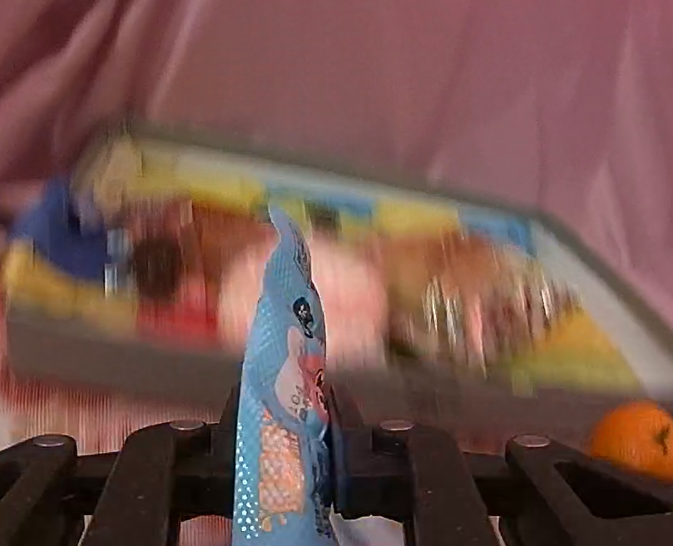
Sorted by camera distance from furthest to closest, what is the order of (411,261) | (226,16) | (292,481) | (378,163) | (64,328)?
(378,163) → (226,16) → (411,261) → (64,328) → (292,481)

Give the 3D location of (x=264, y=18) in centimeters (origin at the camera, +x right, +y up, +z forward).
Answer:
(-4.5, 16.5, 37.9)

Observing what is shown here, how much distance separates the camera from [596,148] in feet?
1.752

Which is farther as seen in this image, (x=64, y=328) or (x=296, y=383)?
(x=64, y=328)

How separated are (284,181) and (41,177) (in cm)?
17.6

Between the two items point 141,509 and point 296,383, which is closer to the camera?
point 141,509

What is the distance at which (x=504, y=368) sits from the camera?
0.243 m

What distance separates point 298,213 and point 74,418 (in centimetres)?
23.2

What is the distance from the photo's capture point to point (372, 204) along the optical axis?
0.452m

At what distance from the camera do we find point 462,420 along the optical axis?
0.806 ft

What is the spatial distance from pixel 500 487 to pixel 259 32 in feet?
1.177

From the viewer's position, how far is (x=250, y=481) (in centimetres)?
9.3

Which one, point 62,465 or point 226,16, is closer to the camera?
point 62,465

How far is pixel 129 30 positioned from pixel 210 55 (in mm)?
57

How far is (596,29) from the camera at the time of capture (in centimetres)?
49.0

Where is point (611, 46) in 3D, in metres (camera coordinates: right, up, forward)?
(0.256, 0.204, 0.504)

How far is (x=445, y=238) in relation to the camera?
1.027 ft

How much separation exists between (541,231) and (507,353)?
238 mm

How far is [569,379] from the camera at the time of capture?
9.95 inches

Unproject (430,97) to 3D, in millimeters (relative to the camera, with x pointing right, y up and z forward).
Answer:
(72, 131, 453)

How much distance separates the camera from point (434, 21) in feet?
1.365

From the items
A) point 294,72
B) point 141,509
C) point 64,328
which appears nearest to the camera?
point 141,509

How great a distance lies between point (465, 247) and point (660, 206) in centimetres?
35.8
